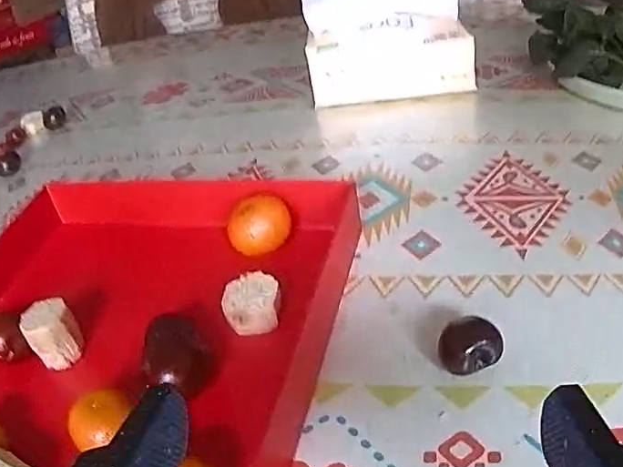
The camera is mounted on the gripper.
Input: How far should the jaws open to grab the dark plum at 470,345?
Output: 2.9 centimeters.
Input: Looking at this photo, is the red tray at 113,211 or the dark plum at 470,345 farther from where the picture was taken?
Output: The red tray.
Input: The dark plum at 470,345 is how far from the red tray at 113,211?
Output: 26.1 centimeters.
